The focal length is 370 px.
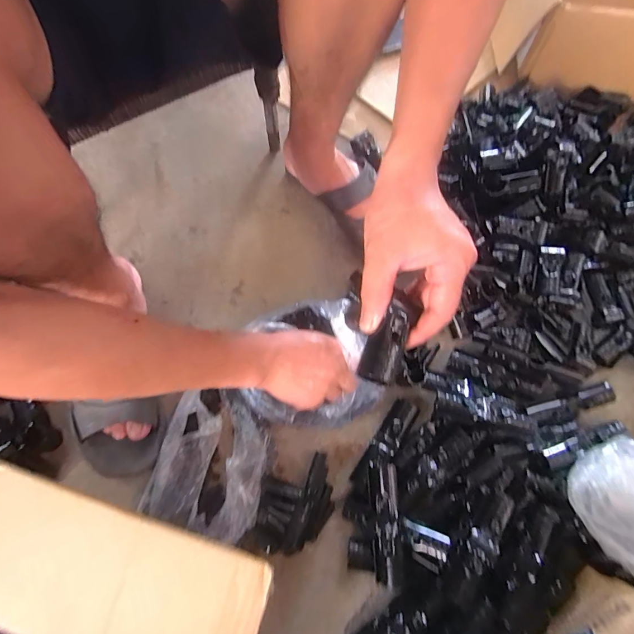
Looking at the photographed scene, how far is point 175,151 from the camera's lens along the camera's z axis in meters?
0.682

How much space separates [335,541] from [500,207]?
53.1 cm

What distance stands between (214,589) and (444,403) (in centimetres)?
33.3

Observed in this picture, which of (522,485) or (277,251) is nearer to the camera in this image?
(522,485)

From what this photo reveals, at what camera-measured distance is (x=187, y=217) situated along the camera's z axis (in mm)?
628

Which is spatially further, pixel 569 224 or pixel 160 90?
pixel 569 224

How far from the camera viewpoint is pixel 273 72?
53.5 cm

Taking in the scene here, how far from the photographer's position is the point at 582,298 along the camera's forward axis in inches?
21.47

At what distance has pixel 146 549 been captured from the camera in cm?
34.0

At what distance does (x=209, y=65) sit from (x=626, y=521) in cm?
73.6

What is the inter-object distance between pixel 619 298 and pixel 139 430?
0.723 metres

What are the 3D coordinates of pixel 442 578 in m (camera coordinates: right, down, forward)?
(0.147, 0.305, 0.420)

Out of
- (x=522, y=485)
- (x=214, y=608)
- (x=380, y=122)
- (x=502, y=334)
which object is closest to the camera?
(x=214, y=608)

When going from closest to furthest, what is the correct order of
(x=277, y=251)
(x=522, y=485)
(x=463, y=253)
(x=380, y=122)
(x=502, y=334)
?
(x=463, y=253)
(x=522, y=485)
(x=502, y=334)
(x=277, y=251)
(x=380, y=122)

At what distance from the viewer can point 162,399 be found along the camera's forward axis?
0.534 meters

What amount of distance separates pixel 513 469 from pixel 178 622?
0.422 metres

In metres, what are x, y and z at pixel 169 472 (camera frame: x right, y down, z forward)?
(-0.189, 0.200, 0.475)

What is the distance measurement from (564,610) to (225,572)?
375 millimetres

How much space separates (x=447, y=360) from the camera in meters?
0.534

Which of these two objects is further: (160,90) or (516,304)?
(516,304)

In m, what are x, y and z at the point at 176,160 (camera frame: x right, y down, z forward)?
(-0.250, -0.280, 0.675)

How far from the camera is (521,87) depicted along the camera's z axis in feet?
2.218

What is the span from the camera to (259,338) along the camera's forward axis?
41.1 centimetres
